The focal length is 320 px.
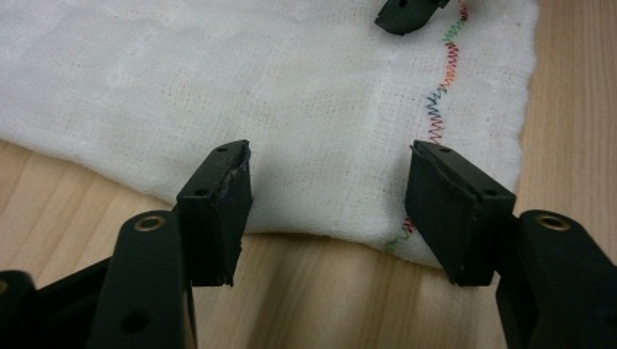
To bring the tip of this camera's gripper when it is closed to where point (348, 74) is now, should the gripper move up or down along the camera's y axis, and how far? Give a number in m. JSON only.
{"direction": "up", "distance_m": 0.043}

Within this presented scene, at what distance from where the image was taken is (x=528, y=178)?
112 mm

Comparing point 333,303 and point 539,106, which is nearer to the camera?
point 333,303

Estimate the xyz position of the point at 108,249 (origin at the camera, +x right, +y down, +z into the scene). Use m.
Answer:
(-0.064, 0.025, 0.101)

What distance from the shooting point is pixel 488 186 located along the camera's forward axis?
7.0 centimetres

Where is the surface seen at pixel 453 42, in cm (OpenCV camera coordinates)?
(5.8, -5.2, 12.4)

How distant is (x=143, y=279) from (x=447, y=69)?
4.61 inches

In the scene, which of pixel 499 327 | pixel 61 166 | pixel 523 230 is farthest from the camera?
pixel 61 166

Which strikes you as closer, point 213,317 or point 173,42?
point 213,317

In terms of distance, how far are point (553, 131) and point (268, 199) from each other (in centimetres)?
11.3

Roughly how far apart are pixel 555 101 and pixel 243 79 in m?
0.12

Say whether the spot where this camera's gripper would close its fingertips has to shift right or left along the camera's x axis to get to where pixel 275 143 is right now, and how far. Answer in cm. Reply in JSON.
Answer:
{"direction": "left", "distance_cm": 2.1}

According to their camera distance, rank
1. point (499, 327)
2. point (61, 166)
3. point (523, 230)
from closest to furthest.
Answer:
1. point (523, 230)
2. point (499, 327)
3. point (61, 166)

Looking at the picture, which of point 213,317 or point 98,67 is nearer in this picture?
point 213,317

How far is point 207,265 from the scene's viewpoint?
0.07m

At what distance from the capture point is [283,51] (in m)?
0.13

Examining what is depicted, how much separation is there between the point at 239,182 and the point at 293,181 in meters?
0.02

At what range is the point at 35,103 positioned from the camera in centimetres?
10.9

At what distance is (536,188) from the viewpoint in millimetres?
110

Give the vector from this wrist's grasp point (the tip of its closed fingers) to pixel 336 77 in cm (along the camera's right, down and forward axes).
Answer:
(0.0, -4.2, 0.4)

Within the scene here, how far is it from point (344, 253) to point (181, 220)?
53mm

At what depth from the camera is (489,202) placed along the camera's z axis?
2.59 inches

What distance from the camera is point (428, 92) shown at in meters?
0.11

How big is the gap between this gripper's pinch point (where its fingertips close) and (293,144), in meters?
0.02

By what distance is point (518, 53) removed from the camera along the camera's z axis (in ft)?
0.40

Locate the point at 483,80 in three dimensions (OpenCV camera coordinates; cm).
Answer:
(6.6, -3.5, 11.6)
